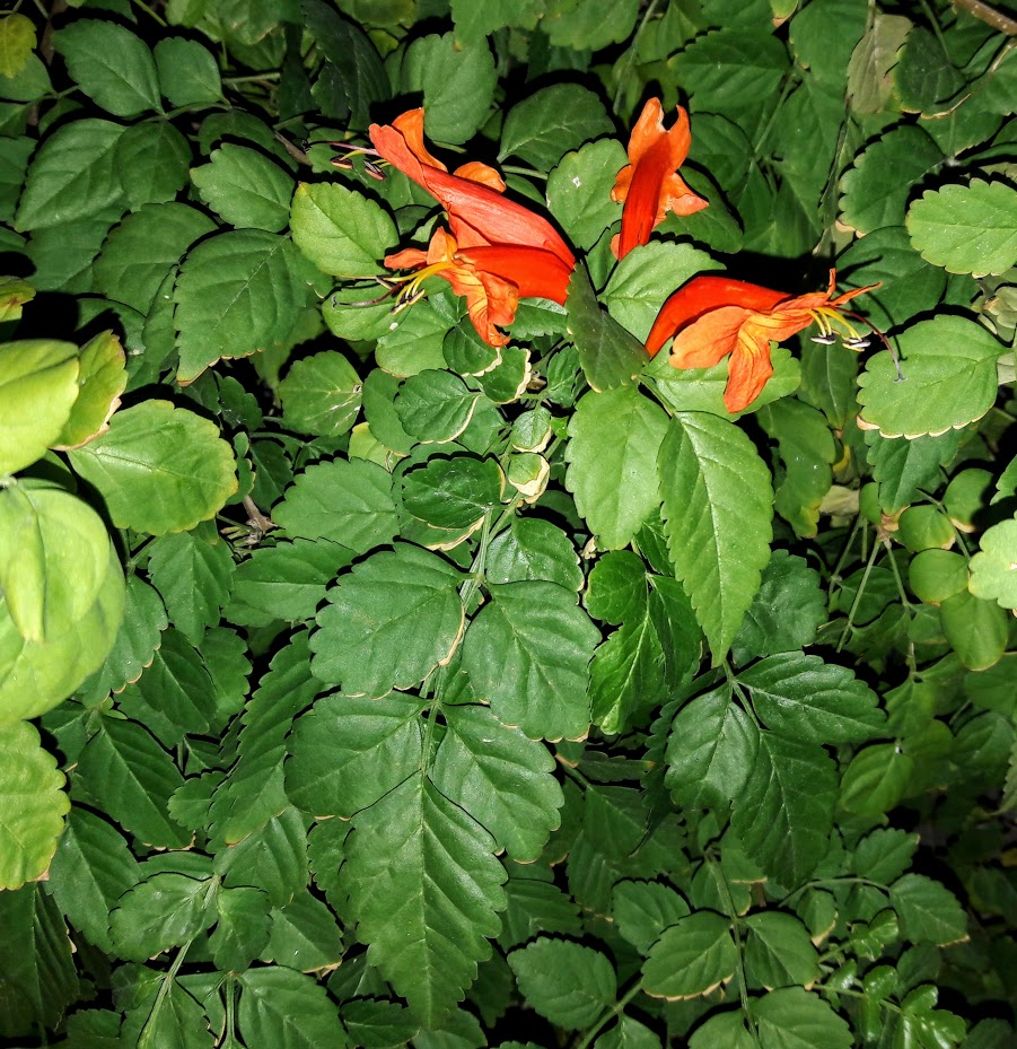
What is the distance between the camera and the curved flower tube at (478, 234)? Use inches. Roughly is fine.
The depth is 9 inches.

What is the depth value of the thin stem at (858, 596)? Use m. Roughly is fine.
About 0.30 meters from the camera.

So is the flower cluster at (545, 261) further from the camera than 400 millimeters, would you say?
no

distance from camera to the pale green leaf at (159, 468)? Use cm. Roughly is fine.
It's roughly 23 centimeters from the lens.

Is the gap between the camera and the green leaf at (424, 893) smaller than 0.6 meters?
yes

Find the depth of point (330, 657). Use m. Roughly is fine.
Close to 0.23 meters.

